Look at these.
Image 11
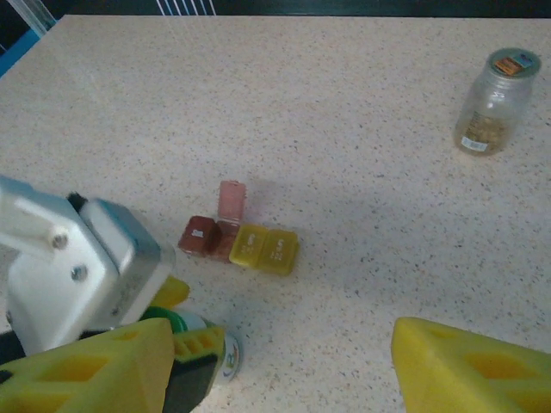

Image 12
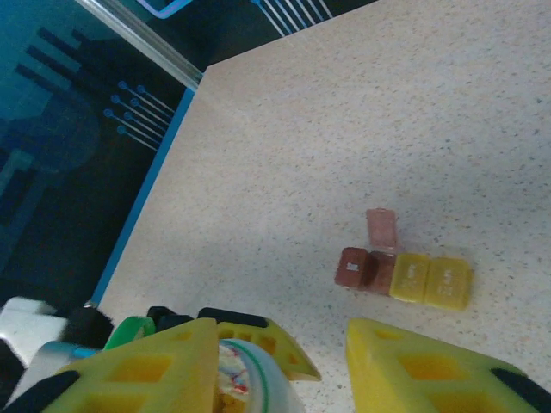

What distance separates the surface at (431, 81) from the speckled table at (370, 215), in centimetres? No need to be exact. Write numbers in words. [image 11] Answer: twenty centimetres
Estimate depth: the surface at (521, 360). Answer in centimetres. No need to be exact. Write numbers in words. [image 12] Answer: twenty-four centimetres
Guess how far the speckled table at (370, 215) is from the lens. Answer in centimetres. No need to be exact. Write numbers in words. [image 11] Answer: thirty-four centimetres
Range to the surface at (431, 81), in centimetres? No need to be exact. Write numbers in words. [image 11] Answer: forty-one centimetres
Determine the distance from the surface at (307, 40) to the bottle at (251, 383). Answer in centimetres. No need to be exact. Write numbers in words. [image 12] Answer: fifty-nine centimetres
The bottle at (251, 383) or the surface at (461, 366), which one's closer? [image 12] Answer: the surface at (461, 366)
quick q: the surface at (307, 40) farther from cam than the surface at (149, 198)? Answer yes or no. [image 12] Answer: no
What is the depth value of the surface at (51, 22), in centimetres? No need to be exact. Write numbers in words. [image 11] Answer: seventy-three centimetres
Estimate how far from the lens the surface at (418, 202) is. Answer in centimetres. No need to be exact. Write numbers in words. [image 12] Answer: thirty-three centimetres
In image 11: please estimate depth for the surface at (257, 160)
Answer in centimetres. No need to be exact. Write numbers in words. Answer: forty centimetres
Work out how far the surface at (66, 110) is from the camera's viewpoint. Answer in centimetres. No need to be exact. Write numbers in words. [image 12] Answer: sixty-eight centimetres
